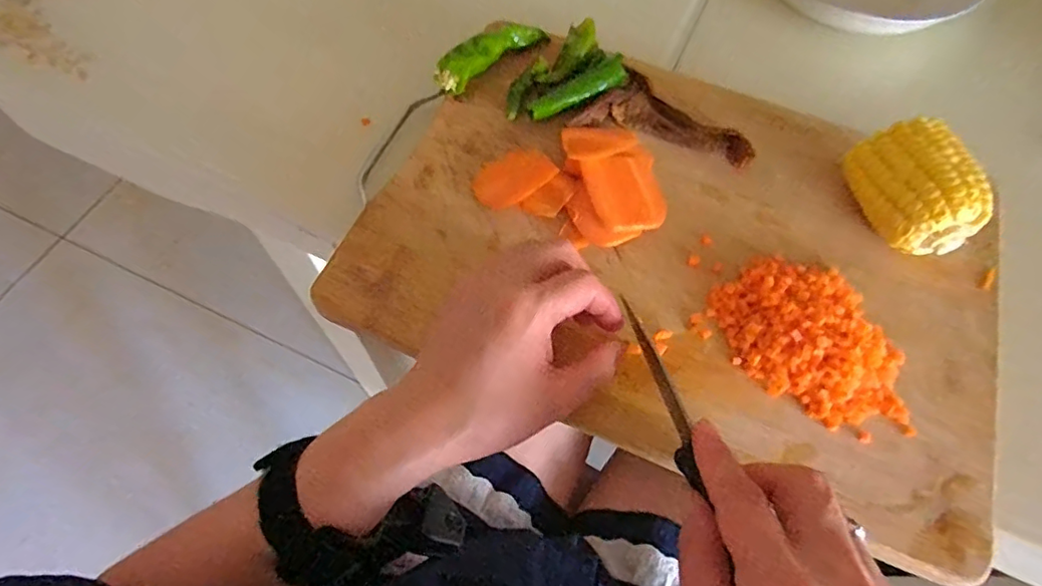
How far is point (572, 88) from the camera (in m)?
0.35
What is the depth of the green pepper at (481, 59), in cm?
36.9
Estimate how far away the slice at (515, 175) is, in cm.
33.2
